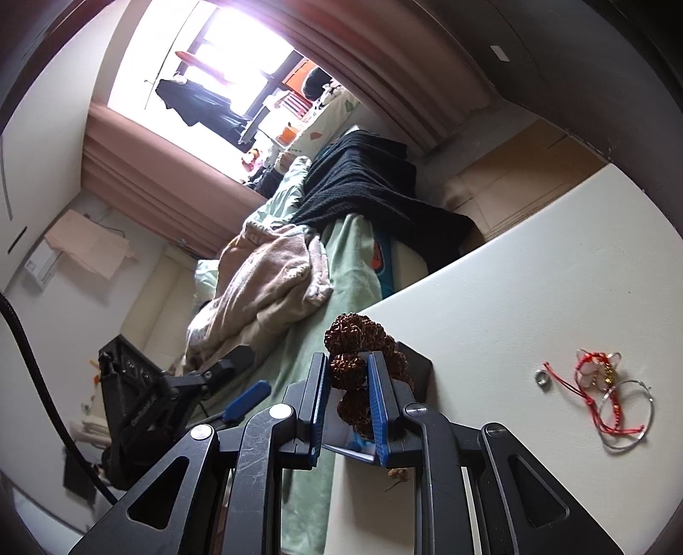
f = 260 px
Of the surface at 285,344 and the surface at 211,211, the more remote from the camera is the surface at 211,211.
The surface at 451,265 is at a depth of 30.2 centimetres.
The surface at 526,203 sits 71.9 centimetres from the camera.
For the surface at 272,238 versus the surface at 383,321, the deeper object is the surface at 272,238.
